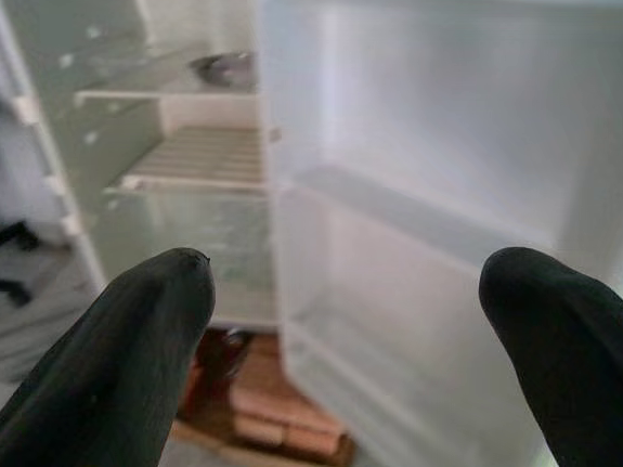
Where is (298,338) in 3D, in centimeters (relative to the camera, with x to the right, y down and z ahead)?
(-1.8, 14.7, 61.6)

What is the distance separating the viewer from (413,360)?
567 millimetres

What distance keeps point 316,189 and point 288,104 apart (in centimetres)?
9.2

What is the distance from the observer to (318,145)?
1.641 feet

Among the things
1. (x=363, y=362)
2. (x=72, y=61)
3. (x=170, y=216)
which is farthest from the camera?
(x=170, y=216)

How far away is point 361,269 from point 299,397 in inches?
12.35

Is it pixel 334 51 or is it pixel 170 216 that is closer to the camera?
pixel 334 51

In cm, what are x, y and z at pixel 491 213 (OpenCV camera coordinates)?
(16.0, -1.7, 38.8)

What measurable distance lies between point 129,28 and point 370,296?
2.198ft

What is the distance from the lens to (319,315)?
0.63 metres

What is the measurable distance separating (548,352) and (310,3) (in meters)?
0.40

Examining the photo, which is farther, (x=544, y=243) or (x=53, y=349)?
(x=544, y=243)

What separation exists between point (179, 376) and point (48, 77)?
2.366 ft

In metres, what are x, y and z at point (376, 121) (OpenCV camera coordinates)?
(0.066, -0.113, 0.447)

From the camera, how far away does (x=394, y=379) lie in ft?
1.83

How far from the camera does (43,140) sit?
66.9cm

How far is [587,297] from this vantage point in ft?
0.23

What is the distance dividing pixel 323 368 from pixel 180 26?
710 millimetres

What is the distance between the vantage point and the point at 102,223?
80.4 cm

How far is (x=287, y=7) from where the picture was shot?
39.7 cm

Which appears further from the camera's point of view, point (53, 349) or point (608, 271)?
point (608, 271)

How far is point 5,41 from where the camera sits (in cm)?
59.6

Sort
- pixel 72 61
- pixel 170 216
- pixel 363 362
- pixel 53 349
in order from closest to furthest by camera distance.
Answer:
pixel 53 349
pixel 363 362
pixel 72 61
pixel 170 216
